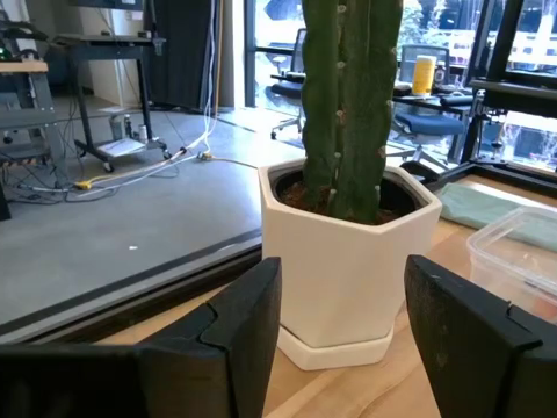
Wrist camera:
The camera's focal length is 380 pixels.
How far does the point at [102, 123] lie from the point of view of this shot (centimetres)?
approx. 348.5 centimetres

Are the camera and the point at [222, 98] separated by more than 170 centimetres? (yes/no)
yes

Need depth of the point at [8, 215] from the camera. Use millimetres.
approx. 2150 millimetres

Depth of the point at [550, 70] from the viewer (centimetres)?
approx. 103.3 centimetres

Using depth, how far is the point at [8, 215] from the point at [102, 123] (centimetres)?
approx. 156.0 centimetres

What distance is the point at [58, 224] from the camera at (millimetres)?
approx. 2083 millimetres

